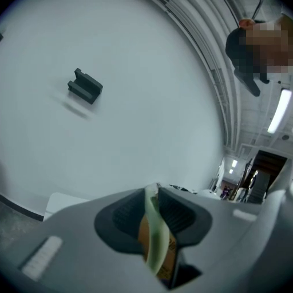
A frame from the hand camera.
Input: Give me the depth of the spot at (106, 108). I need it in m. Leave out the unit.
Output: 0.479
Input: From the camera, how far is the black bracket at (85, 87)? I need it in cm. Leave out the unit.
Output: 36.4
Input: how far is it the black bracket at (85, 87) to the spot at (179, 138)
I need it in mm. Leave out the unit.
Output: 917
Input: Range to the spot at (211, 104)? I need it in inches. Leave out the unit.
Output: 52.3
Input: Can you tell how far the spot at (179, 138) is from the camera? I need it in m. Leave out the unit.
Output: 0.913
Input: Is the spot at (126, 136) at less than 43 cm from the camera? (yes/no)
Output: no
